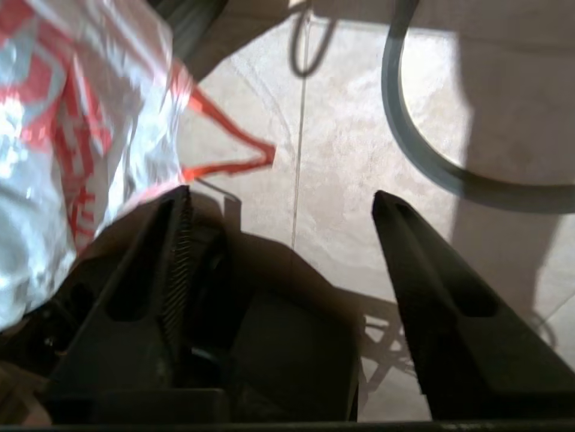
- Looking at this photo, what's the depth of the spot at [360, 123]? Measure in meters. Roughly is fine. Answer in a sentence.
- The spot at [360, 123] lies at roughly 0.36m from the camera.
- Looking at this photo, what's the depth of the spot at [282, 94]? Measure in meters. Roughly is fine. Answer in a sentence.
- The spot at [282, 94] lies at roughly 0.36m from the camera.
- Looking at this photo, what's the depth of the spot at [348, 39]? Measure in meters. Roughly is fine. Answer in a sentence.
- The spot at [348, 39] lies at roughly 0.31m from the camera.
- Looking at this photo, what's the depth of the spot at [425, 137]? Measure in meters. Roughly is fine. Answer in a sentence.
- The spot at [425, 137] lies at roughly 0.35m from the camera.
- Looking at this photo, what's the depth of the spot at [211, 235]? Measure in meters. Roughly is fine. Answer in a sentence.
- The spot at [211, 235] lies at roughly 0.47m from the camera.
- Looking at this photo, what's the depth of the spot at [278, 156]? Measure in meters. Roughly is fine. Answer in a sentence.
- The spot at [278, 156] lies at roughly 0.42m from the camera.
